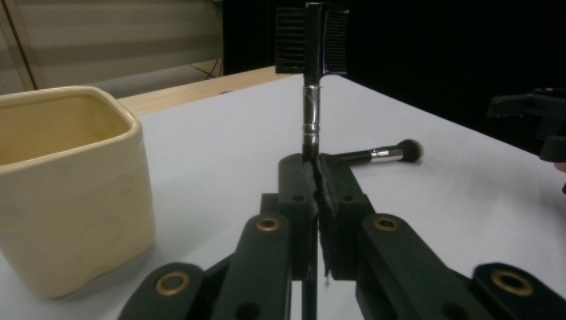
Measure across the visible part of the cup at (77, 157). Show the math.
Actual size ~ 13.6 cm
Endpoints: (77, 87), (77, 288)
Size in the image = 288 - 87 = 201 px
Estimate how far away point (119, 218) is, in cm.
18.5
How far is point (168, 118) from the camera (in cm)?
39.2
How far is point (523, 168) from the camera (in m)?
0.431
